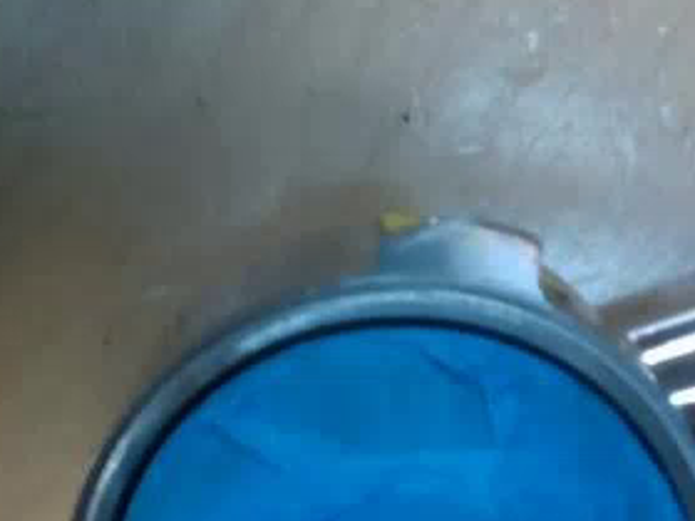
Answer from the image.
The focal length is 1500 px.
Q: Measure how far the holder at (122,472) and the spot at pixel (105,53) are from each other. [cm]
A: 5.8cm
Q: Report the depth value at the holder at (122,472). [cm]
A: 12.5cm
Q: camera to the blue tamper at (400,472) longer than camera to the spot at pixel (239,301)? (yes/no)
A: no
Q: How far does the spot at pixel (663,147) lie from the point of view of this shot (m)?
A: 0.170m
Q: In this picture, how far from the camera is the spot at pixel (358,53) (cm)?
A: 16.8cm
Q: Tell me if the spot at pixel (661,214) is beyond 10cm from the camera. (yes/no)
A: yes
